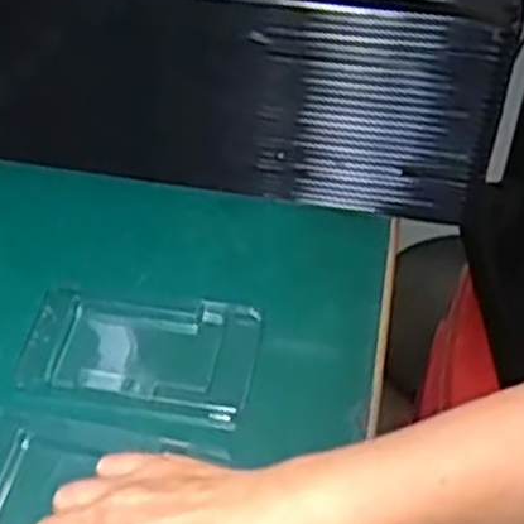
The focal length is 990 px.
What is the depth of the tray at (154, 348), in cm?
54.8
